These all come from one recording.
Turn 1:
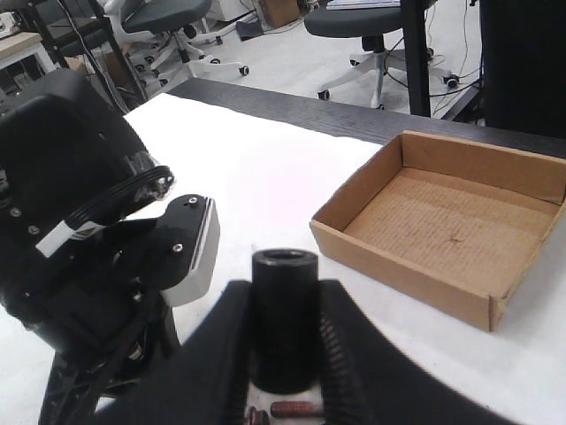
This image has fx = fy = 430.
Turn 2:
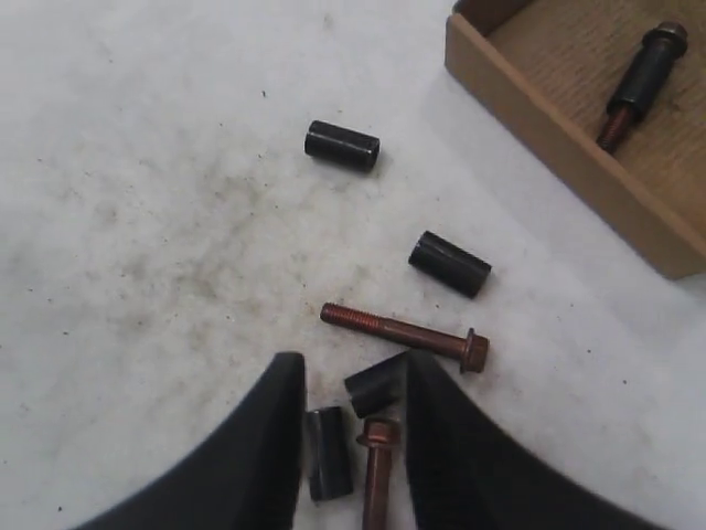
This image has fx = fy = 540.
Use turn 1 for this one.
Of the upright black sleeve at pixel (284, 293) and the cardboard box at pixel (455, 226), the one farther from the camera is the cardboard box.
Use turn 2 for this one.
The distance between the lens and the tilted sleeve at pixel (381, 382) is 224 mm.
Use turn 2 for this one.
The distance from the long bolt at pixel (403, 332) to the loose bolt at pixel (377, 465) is 54 mm.
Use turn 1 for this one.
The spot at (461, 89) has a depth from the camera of 1833 mm.
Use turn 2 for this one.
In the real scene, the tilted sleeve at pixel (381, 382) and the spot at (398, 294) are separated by 43 mm, point to point.
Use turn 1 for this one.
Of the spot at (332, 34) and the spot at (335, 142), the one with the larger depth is the spot at (332, 34).
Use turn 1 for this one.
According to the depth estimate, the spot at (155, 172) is 220 mm from the camera.
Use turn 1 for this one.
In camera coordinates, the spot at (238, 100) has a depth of 706 mm.
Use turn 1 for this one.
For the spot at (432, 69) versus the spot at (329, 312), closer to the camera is the spot at (329, 312).
